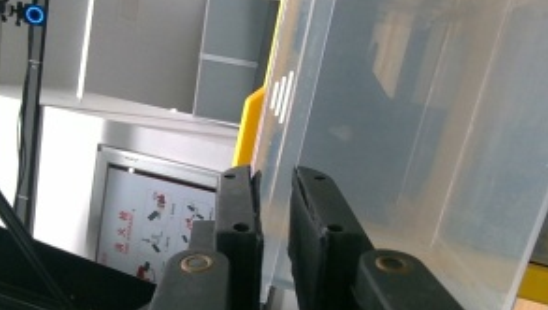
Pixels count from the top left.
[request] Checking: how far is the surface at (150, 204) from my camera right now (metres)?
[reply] ~1.46 metres
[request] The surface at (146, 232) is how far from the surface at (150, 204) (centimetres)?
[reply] ~11 centimetres
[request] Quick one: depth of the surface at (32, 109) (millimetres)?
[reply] ~1536 millimetres
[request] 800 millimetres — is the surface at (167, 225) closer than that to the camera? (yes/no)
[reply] No
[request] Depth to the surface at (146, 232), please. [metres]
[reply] ~1.46 metres
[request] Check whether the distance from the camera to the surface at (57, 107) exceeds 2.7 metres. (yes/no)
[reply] No
